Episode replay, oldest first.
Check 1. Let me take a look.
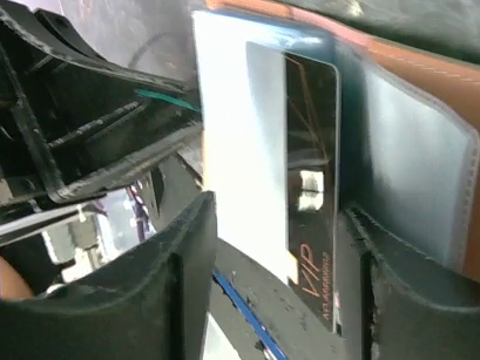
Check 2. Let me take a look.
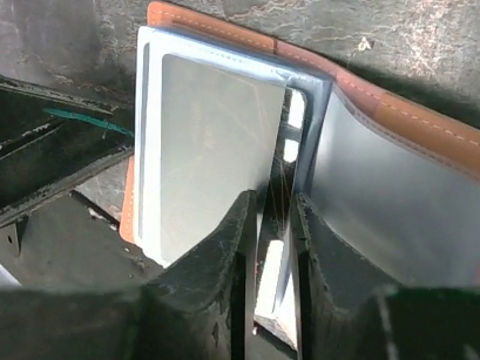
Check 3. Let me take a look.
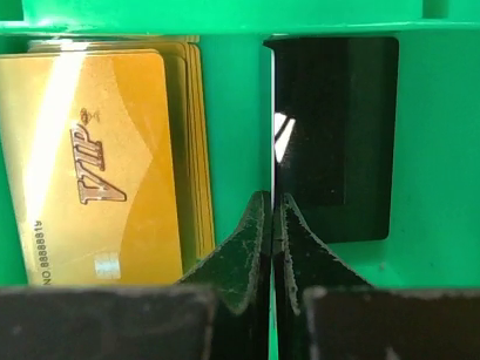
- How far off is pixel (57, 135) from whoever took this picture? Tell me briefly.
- 13.6 centimetres from the camera.
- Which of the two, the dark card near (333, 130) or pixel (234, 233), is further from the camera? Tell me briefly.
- Probably the dark card near (333, 130).
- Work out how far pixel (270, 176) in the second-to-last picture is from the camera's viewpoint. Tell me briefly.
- Roughly 14.9 centimetres.
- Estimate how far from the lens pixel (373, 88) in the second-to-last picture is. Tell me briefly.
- It's about 12.4 centimetres away.
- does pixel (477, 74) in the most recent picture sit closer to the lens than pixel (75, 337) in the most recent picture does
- no
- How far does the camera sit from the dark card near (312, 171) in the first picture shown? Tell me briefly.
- I'd say 13.5 centimetres.
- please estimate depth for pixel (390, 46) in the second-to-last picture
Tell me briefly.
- Around 11.9 centimetres.
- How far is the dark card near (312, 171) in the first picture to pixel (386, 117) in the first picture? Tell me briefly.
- It's about 3.3 centimetres.
